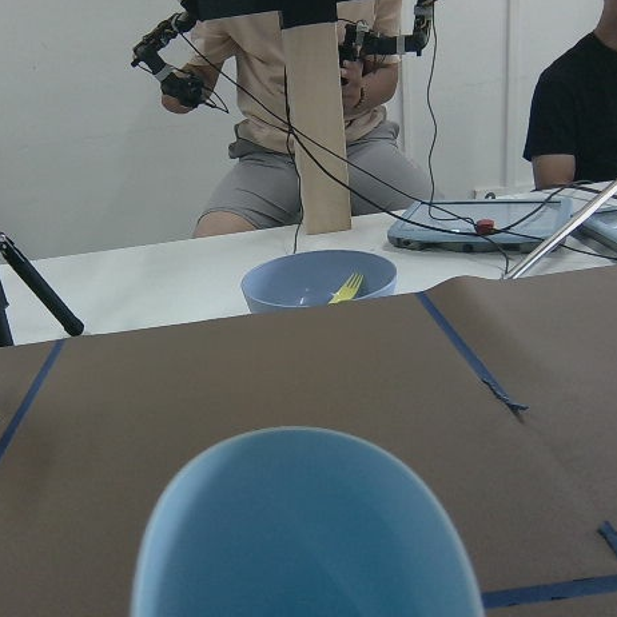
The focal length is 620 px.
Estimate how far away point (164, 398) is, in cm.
54.3
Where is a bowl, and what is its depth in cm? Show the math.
Location: (303, 279)
Edge pixels: (242, 288), (394, 267)
Size in pixels = √((394 - 242)² + (288 - 267)²) = 153 px
True size ≈ 19.5 cm
Distance from the camera = focal length · true size / size in pixels = 620 · 19.5 / 153 = 79.0 cm
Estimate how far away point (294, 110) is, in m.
1.187
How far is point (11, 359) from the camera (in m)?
0.655
